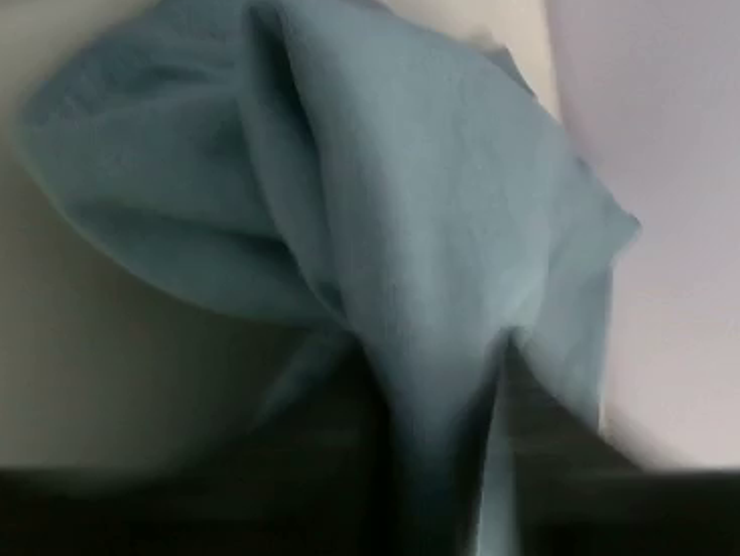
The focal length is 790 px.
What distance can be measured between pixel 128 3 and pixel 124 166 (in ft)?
0.13

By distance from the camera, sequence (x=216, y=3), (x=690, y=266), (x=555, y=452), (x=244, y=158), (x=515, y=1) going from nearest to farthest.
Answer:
(x=555, y=452)
(x=244, y=158)
(x=216, y=3)
(x=515, y=1)
(x=690, y=266)

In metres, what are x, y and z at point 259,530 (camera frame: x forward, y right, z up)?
(0.046, -0.006, -0.014)

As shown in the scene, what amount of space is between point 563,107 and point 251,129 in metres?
0.24

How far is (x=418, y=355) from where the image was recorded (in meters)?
0.12

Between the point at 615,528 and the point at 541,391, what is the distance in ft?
0.24

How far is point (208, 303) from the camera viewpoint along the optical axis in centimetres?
15.8

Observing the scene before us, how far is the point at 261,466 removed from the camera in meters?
0.08

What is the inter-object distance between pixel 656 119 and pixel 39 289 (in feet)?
0.86

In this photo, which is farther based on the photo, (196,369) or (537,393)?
(196,369)

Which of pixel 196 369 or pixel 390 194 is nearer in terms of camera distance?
pixel 390 194

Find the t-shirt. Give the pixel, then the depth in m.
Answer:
(347,202), 0.129 m

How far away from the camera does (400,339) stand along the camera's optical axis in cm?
12.0

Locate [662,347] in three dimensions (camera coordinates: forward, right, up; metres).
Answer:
(0.387, 0.149, -0.036)

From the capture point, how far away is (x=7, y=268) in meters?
0.15

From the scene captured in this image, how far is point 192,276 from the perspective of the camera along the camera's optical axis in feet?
0.51

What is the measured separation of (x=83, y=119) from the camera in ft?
0.48

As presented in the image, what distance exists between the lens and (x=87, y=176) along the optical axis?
5.76 inches
